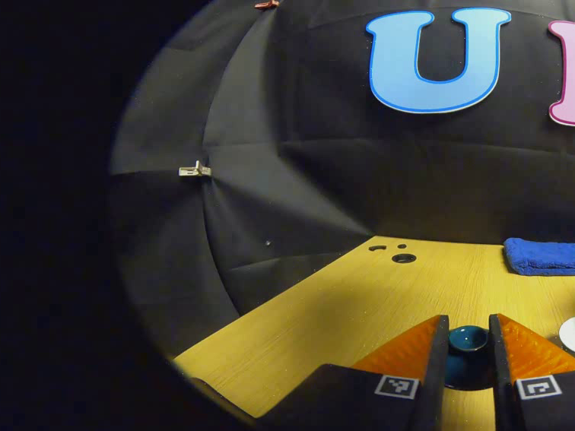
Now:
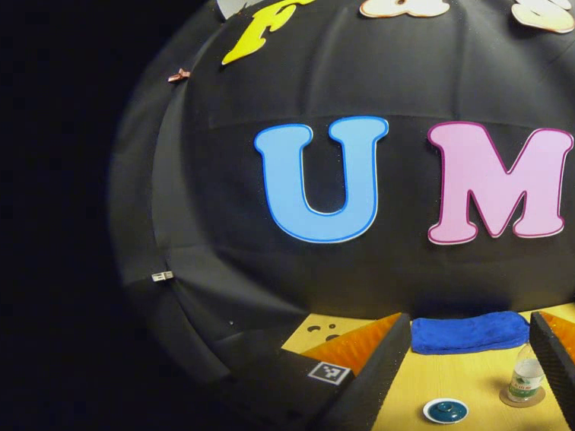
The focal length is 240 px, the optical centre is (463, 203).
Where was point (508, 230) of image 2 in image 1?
out of view
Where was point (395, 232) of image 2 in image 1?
[508, 113]
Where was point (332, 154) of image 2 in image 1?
[454, 33]
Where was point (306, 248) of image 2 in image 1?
[402, 127]
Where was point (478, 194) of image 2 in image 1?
out of view
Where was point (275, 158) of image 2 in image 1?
[388, 37]
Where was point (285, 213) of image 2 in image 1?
[388, 84]
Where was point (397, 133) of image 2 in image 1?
[517, 24]
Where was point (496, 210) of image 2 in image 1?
out of view
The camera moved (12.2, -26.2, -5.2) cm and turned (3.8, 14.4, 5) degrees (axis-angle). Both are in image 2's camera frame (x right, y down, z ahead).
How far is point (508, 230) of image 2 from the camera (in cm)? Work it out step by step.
In image 1: out of view, so can't triangulate
Depth ≈ 56.8 cm
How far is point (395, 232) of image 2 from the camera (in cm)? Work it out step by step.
In image 1: (508, 113)
Lens distortion: too large to triangulate
Depth ≈ 52.9 cm
